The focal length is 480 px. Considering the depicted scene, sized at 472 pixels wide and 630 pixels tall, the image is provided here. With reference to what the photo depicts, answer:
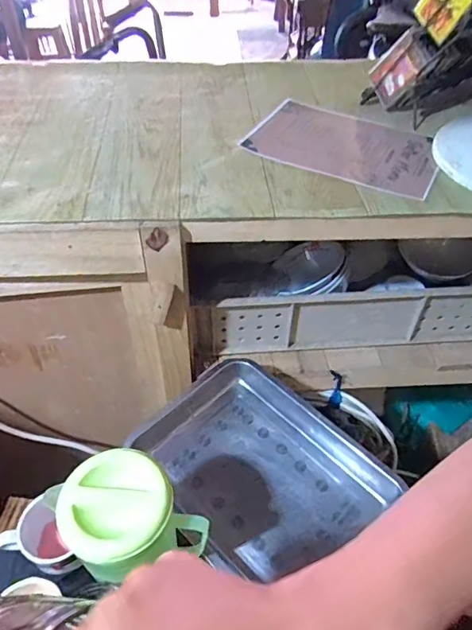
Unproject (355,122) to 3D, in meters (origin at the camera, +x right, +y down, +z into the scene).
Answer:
(0.213, -0.342, 0.862)

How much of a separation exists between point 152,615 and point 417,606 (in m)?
0.10

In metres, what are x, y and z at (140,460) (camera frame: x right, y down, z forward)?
(-0.100, 0.151, 0.503)

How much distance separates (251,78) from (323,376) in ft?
2.02

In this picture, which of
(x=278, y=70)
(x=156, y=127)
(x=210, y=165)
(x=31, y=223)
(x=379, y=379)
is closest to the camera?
(x=31, y=223)

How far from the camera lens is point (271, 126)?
829 mm

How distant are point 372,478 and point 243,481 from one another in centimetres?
18.4

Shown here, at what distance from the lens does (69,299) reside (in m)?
0.75

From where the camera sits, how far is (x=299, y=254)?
0.97m

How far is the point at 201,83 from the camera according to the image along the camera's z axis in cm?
95.3

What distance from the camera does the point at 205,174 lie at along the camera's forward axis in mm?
720

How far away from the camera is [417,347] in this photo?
92.7 cm

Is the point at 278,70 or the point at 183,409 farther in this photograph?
the point at 278,70

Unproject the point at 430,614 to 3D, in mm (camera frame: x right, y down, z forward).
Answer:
(71, 109, 176)

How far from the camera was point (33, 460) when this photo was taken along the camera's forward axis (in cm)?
96.0

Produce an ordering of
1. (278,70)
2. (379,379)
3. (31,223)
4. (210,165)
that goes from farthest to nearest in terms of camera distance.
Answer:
(278,70)
(379,379)
(210,165)
(31,223)

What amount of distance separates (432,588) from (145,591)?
4.25 inches

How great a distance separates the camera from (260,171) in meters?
0.73

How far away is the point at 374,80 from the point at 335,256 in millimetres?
325

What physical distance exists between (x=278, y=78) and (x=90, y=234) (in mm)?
589

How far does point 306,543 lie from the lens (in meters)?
0.64

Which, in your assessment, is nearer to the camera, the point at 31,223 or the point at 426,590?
the point at 426,590

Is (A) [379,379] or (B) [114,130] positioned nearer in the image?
(B) [114,130]
